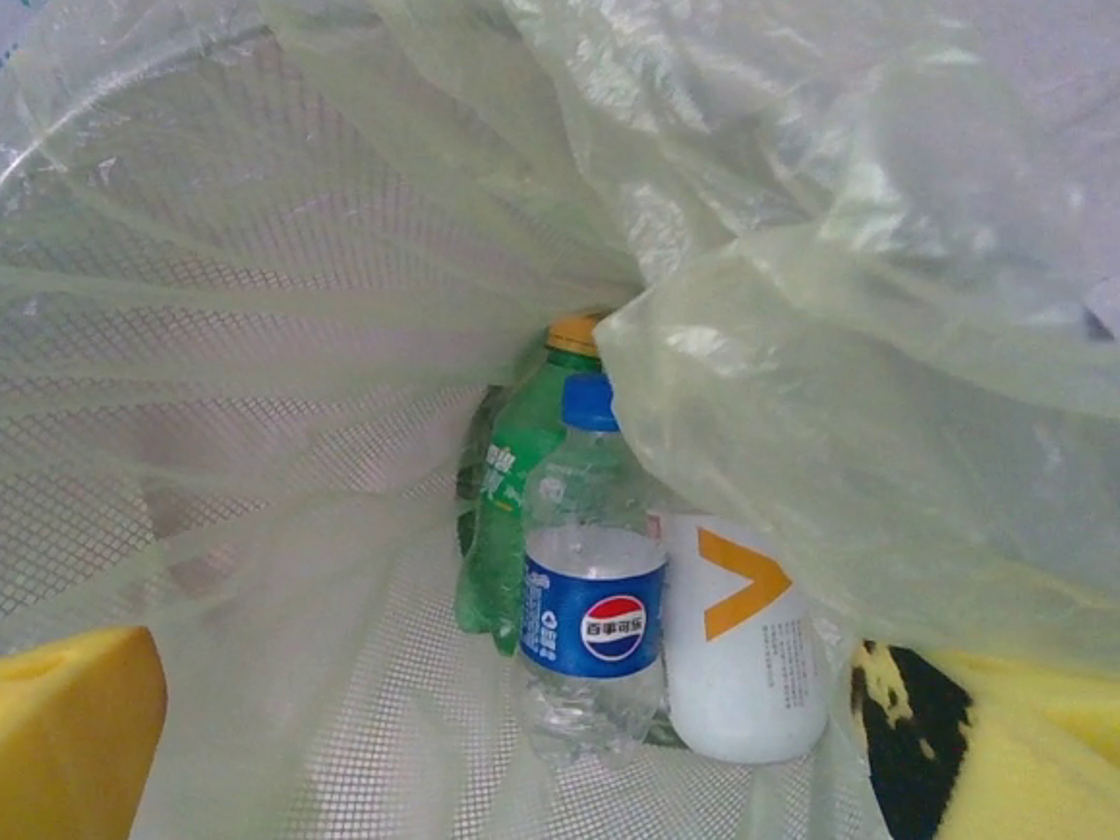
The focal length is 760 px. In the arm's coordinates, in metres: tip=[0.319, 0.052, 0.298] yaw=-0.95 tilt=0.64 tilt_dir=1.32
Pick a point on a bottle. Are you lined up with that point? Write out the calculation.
Bottle: pixel (590, 635)
Spot straight below the gripper: (771, 457)
Offset right in the image ≈ -0.052 m
Offset up in the image ≈ -0.057 m
Image right, in the arm's axes = (cos(yaw), sin(yaw)) = (cos(-0.95), sin(-0.95)) = (0.582, -0.813)
Image up, in the arm's axes = (-sin(yaw), cos(yaw)) = (0.813, 0.582)
Move = offset right × image right + offset up × image up = -0.052 × (0.582, -0.813) + (-0.057) × (0.813, 0.582) = (-0.077, 0.009) m
Target = tip + move = (0.319, 0.052) + (-0.077, 0.009) = (0.242, 0.061) m
Length of the move = √((-0.077)² + 0.009²) = 0.078 m
Lined up (within 0.02 m)? 0.078 ≥ 0.02, so no
